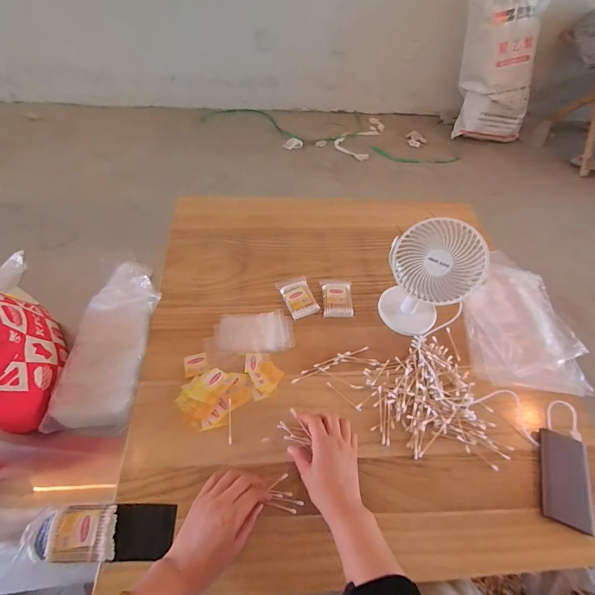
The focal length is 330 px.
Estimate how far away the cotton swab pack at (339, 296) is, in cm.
67.6
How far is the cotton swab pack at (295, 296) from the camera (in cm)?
67.3
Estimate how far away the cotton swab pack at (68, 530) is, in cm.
43.3
